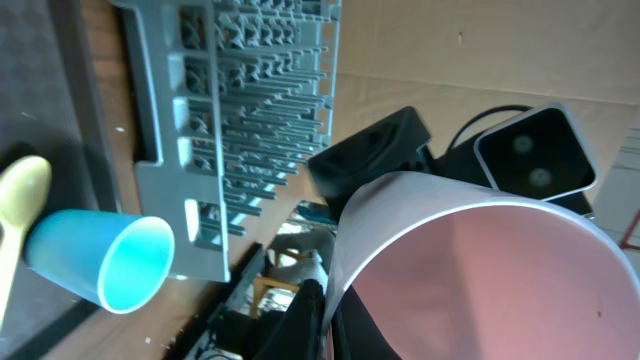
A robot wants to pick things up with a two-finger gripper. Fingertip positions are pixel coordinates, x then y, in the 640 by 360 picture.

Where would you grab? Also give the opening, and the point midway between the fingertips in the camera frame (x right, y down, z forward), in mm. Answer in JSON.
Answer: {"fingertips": [[86, 313], [138, 206]], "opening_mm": 90, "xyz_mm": [-172, 62, 266]}

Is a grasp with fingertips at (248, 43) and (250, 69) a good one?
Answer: Yes

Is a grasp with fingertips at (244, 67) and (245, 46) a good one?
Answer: Yes

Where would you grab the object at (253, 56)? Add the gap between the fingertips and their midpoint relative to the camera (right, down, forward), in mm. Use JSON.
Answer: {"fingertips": [[246, 45], [247, 69]], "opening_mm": 35, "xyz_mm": [-115, -187, 493]}

